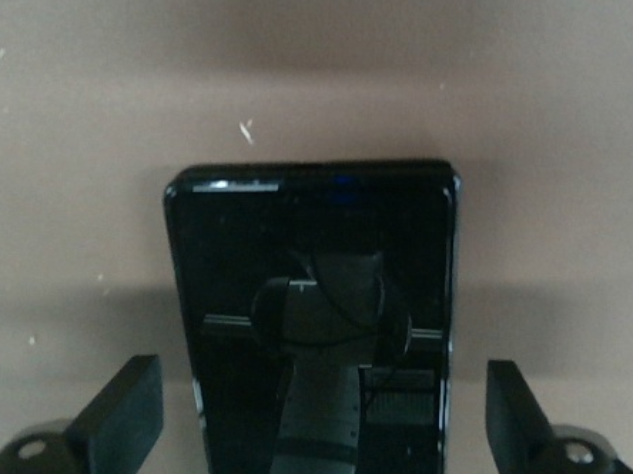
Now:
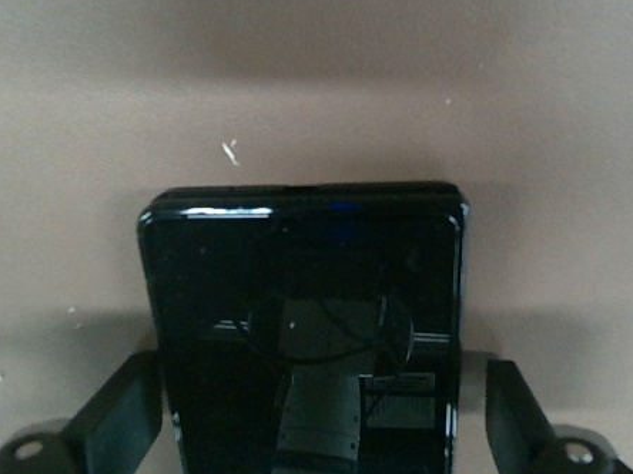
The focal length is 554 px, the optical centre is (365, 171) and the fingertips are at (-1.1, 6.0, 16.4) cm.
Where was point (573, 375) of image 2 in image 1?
[556, 344]
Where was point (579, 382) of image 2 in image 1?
[561, 351]
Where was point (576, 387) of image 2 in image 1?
[558, 357]
